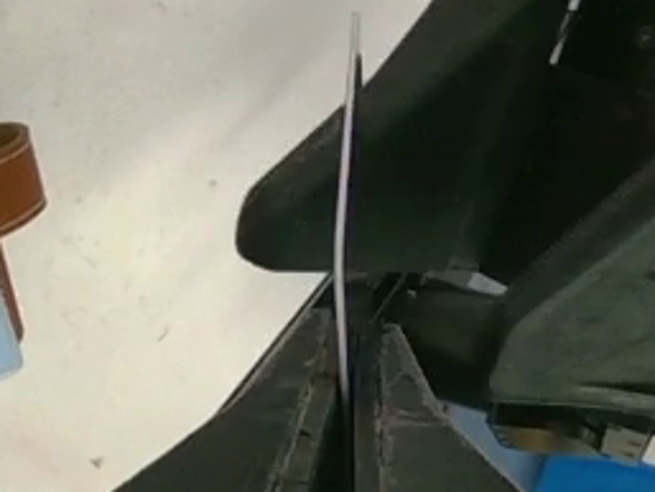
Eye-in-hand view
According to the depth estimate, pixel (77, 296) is 357mm from the camera.
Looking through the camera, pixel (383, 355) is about 125mm away.
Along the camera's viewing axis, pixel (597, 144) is 229mm out.
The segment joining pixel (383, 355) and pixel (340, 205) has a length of 69mm.
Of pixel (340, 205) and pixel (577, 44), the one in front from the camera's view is pixel (340, 205).
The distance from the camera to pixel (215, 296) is 433mm.
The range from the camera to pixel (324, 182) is 190mm.
